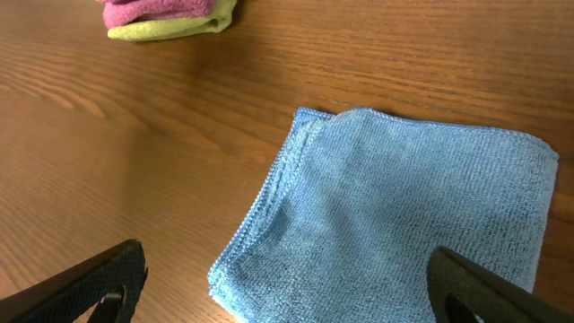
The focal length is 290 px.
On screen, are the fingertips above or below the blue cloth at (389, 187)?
In the photo, the fingertips are below the blue cloth at (389, 187).
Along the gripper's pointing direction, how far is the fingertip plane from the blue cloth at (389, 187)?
Roughly 2.8 in.
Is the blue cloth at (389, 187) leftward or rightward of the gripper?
Looks like right.
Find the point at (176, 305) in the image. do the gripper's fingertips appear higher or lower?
The gripper's fingertips are higher in the image.
